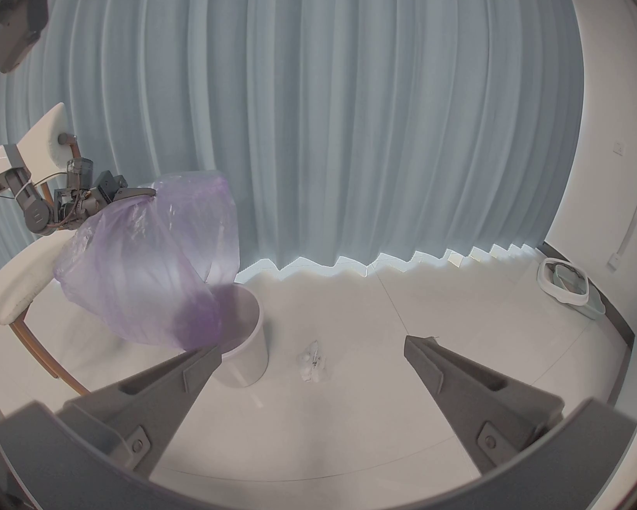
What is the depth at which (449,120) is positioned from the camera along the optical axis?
59.0cm

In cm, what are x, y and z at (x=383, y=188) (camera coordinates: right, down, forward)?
(24.0, -24.3, 70.1)

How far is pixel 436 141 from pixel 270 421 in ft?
3.48

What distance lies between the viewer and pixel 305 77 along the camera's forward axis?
516 millimetres

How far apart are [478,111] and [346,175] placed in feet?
2.02

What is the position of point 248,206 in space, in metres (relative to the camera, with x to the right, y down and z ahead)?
(-0.278, -0.191, 0.755)

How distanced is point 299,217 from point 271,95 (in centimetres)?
46.8

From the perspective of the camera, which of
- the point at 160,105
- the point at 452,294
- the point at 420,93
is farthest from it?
the point at 452,294

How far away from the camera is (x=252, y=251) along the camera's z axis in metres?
0.87

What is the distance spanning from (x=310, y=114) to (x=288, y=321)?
72.0 centimetres

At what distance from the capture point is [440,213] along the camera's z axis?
830 millimetres

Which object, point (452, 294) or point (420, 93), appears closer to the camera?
point (420, 93)

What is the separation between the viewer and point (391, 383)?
0.51 metres

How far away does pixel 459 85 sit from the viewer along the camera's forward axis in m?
0.50

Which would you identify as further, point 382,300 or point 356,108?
point 382,300

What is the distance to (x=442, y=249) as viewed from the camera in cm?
93.9

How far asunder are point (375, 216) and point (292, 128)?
449mm

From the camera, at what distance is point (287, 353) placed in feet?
1.96

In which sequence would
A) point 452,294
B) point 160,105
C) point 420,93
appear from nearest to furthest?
point 160,105 < point 420,93 < point 452,294

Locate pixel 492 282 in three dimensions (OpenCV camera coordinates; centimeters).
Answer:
(89.9, 14.7, 84.0)

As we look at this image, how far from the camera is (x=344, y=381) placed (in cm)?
52.6

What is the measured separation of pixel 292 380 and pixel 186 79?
102.2 cm

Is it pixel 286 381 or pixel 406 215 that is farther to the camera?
pixel 406 215
